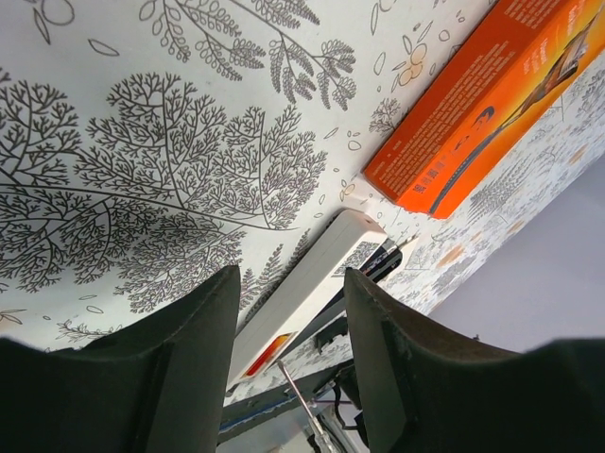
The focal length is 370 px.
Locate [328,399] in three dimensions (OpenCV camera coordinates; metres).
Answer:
(0.066, 0.334, 0.725)

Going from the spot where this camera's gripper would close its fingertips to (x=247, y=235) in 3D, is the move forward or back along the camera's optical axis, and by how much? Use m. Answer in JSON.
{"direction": "forward", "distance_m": 0.020}

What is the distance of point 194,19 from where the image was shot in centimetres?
8.9

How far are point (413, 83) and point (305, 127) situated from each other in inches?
2.34

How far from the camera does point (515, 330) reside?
0.80 meters

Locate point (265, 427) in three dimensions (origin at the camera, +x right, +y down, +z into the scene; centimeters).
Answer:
(-4.9, 32.4, 60.2)

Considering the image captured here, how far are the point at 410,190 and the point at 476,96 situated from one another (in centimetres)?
5.0

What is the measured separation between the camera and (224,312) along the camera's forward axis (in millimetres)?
118

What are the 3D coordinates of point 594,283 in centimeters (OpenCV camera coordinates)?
(60.5, 10.9, 74.1)

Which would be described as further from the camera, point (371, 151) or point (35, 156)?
point (371, 151)

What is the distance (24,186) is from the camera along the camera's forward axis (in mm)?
93

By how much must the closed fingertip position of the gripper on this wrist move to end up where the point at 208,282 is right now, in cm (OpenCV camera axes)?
(-2.7, -0.1, -2.9)

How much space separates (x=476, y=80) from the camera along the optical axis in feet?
0.53

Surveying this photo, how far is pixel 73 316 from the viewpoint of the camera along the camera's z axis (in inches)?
5.41

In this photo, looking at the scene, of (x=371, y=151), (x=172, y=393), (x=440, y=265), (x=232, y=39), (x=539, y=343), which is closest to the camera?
(x=172, y=393)

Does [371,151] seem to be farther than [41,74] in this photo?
Yes

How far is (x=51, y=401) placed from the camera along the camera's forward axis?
4.1cm

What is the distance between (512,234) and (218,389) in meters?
0.81

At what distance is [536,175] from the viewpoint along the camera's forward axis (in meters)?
0.47

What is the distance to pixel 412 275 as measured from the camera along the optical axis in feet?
1.47

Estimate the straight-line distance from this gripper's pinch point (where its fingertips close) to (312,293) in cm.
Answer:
6.9

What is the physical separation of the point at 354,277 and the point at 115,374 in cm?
9.2

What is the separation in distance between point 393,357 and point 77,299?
0.373 feet

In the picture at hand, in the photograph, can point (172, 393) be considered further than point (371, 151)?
No

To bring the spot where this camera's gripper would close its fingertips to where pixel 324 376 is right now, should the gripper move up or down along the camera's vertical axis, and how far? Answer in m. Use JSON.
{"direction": "down", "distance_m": 0.215}

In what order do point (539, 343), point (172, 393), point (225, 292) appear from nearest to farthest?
point (172, 393), point (225, 292), point (539, 343)

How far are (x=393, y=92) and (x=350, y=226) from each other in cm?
7.2
